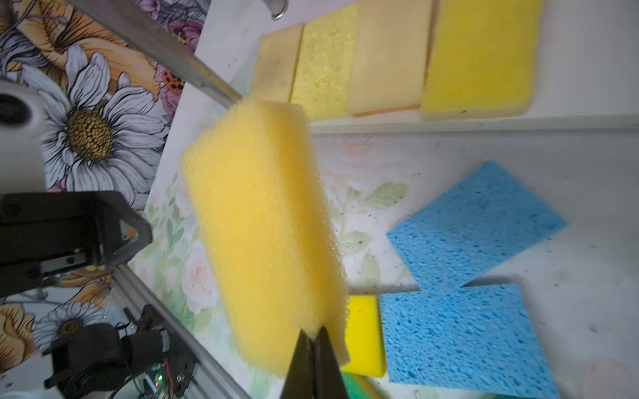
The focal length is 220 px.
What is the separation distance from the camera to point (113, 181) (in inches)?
21.86

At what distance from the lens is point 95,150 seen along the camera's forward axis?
1.687 ft

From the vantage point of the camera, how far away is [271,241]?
0.296 feet

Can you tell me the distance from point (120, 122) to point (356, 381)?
700mm

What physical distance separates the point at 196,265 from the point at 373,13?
45.6cm

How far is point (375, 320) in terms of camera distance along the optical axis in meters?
0.230

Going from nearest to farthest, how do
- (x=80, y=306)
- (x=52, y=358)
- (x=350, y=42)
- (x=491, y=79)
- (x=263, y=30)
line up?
1. (x=491, y=79)
2. (x=350, y=42)
3. (x=52, y=358)
4. (x=263, y=30)
5. (x=80, y=306)

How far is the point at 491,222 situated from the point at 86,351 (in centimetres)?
53.0

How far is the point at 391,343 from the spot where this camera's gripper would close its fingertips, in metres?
0.166

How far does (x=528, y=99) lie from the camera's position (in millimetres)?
152

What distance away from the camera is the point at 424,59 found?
7.51 inches

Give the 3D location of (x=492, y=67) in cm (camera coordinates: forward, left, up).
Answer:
(16.5, -13.2, 9.7)

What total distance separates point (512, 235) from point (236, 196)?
223mm

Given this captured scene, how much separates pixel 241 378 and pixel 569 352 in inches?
14.71

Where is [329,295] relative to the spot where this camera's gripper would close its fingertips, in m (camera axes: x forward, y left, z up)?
(-0.007, -0.006, 0.019)

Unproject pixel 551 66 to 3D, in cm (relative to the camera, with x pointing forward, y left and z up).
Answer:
(16.3, -17.4, 9.7)

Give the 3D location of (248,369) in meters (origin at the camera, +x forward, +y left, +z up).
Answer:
(0.331, 0.097, -0.223)

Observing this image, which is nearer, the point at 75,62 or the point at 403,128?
the point at 403,128

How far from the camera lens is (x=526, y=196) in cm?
19.2

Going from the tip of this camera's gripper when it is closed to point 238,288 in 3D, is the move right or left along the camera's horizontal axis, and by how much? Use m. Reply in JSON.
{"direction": "left", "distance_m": 0.039}

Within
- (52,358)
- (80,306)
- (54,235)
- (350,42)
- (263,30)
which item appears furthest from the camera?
(80,306)

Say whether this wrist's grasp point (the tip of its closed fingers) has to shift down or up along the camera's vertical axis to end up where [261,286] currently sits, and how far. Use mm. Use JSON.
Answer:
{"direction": "up", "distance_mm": 18}

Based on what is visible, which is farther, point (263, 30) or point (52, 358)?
point (263, 30)

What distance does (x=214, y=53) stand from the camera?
536mm

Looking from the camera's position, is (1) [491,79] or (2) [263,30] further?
(2) [263,30]

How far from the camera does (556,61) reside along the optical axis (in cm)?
16.2

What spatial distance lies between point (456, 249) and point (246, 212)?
0.653 feet
